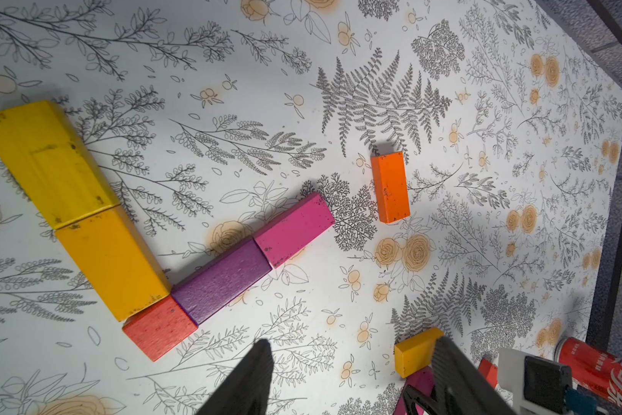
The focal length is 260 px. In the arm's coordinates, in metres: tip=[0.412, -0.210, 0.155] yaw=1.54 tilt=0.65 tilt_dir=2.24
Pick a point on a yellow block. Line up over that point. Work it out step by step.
Yellow block: pixel (105, 245)
Spot straight below the gripper: (272, 264)
Error right in the image: about -0.095 m
Error up in the image: about 0.024 m
Image right, in the arm's axes = (cos(yaw), sin(yaw)) = (cos(1.54), sin(1.54)) = (0.031, 1.000)
Image up, in the arm's axes = (-sin(yaw), cos(yaw)) = (-1.000, 0.031)
Move = error right * image right + error up * image up = -0.095 * (0.031, 1.000) + 0.024 * (-1.000, 0.031) = (-0.027, -0.094) m
Target = tip + move = (0.412, -0.210) + (-0.027, -0.094) = (0.385, -0.304) m
Length of the move = sqrt((-0.027)^2 + (-0.094)^2) = 0.098 m
Lined up to begin with (within 0.02 m)? 0.098 >= 0.02, so no
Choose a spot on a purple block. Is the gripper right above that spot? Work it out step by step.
Purple block: pixel (232, 272)
Spot straight below the gripper: (272, 264)
Error right in the image: about -0.028 m
Error up in the image: about -0.002 m
Image right, in the arm's axes = (cos(yaw), sin(yaw)) = (cos(1.54), sin(1.54)) = (0.031, 1.000)
Image up, in the arm's axes = (-sin(yaw), cos(yaw)) = (-1.000, 0.031)
Move = error right * image right + error up * image up = -0.028 * (0.031, 1.000) + (-0.002) * (-1.000, 0.031) = (0.001, -0.028) m
Target = tip + move = (0.412, -0.210) + (0.001, -0.028) = (0.413, -0.238) m
Length of the move = sqrt(0.001^2 + (-0.028)^2) = 0.028 m
Lined up (within 0.02 m)? 0.028 >= 0.02, so no
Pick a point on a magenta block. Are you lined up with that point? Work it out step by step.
Magenta block: pixel (298, 225)
Spot straight below the gripper: (272, 264)
Error right in the image: about 0.020 m
Error up in the image: about 0.028 m
Image right, in the arm's axes = (cos(yaw), sin(yaw)) = (cos(1.54), sin(1.54)) = (0.031, 1.000)
Image up, in the arm's axes = (-sin(yaw), cos(yaw)) = (-1.000, 0.031)
Move = error right * image right + error up * image up = 0.020 * (0.031, 1.000) + 0.028 * (-1.000, 0.031) = (-0.027, 0.021) m
Target = tip + move = (0.412, -0.210) + (-0.027, 0.021) = (0.385, -0.189) m
Length of the move = sqrt((-0.027)^2 + 0.021^2) = 0.034 m
Lined up (within 0.02 m)? 0.034 >= 0.02, so no
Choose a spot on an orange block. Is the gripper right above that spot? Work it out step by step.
Orange block: pixel (388, 165)
Spot straight below the gripper: (272, 264)
Error right in the image: about 0.105 m
Error up in the image: about 0.073 m
Image right, in the arm's axes = (cos(yaw), sin(yaw)) = (cos(1.54), sin(1.54)) = (0.031, 1.000)
Image up, in the arm's axes = (-sin(yaw), cos(yaw)) = (-1.000, 0.031)
Move = error right * image right + error up * image up = 0.105 * (0.031, 1.000) + 0.073 * (-1.000, 0.031) = (-0.070, 0.107) m
Target = tip + move = (0.412, -0.210) + (-0.070, 0.107) = (0.342, -0.103) m
Length of the move = sqrt((-0.070)^2 + 0.107^2) = 0.128 m
Lined up (within 0.02 m)? 0.128 >= 0.02, so no
